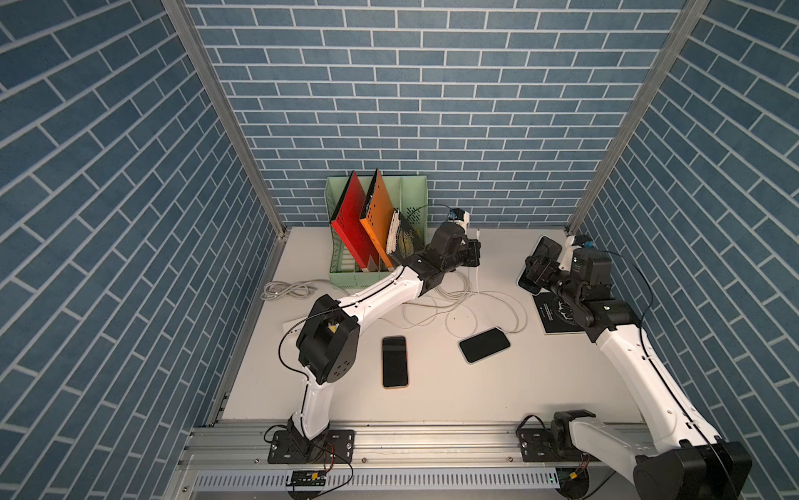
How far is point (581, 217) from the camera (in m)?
1.21
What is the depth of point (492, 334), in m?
0.94
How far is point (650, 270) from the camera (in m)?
0.86
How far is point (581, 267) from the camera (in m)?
0.58
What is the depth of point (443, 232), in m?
0.65
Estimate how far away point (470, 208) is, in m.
1.19
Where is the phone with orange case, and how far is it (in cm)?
(394, 348), 90.3 cm
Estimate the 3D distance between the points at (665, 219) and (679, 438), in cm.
62.4
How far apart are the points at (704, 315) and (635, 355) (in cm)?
39.8
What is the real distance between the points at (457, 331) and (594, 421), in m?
0.42
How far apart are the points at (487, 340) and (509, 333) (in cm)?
7.1
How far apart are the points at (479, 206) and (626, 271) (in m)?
0.53
